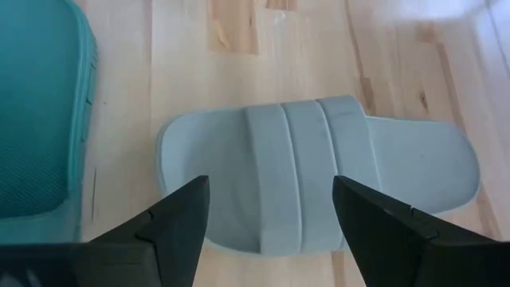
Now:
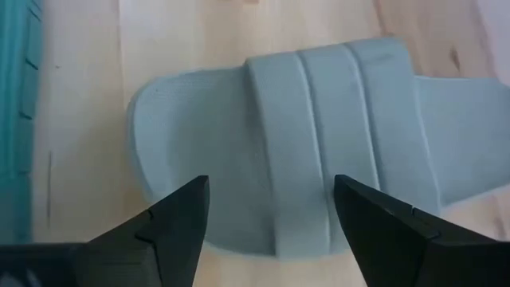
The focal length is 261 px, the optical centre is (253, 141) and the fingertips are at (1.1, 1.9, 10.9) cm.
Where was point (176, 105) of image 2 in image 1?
[192, 139]
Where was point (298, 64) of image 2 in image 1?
[282, 113]
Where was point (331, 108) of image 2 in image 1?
[305, 147]
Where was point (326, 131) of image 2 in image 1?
[302, 162]
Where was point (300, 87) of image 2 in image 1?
[283, 128]
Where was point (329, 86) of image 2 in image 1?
[304, 131]
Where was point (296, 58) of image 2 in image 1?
[280, 109]
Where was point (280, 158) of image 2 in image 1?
[268, 179]
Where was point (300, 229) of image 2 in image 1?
[279, 230]
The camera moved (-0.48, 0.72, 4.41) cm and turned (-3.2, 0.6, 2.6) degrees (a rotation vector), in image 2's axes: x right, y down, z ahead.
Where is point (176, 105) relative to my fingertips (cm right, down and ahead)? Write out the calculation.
In image 1: (192, 139)
Lens distortion: small
Without the rotation = (192, 139) rotated by (3.2, -0.6, -2.6) degrees = (189, 127)
Shift in y = 127 - 105 = 22 px
Pixels from centre = 127 - 141 = -14 px
Depth = (focal length · move down - pixels from centre · move ahead) / shift = (261 · 0.72 - (-14) · 4.41) / 22 = (187.92 - (-61.74)) / 22 = 249.66 / 22 = 11.3 cm
Right of the camera = (x - centre x) · depth / focal length = (176 - 253) · 11.3 / 261 = -3.3 cm
Down from the camera = (y - centre y) · depth / focal length = (105 - 141) · 11.3 / 261 = -1.6 cm
From the fingertips = (right, down, depth) - fingertips = (-3.3, -1.6, 11.3) - (1.1, 1.9, 10.9) = (-4.4, -3.5, 0.4) cm
Would closing now pinch that exact spot? no
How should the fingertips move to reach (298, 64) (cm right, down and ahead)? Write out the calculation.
In image 1: (282, 113)
Lens distortion: small
Without the rotation = (282, 113) rotated by (3.2, -0.6, -2.6) degrees = (278, 97)
Shift in y = 97 - 64 = 33 px
Pixels from centre = 97 - 141 = -44 px
Depth = (focal length · move down - pixels from centre · move ahead) / shift = (261 · 0.72 - (-44) · 4.41) / 33 = (187.92 - (-194.04)) / 33 = 381.96 / 33 = 11.6 cm
Right of the camera = (x - centre x) · depth / focal length = (298 - 253) · 11.6 / 261 = 2.0 cm
Down from the camera = (y - centre y) · depth / focal length = (64 - 141) · 11.6 / 261 = -3.4 cm
From the fingertips = (right, down, depth) - fingertips = (2.0, -3.4, 11.6) - (1.1, 1.9, 10.9) = (0.9, -5.3, 0.7) cm
Would closing now pinch that exact spot? no
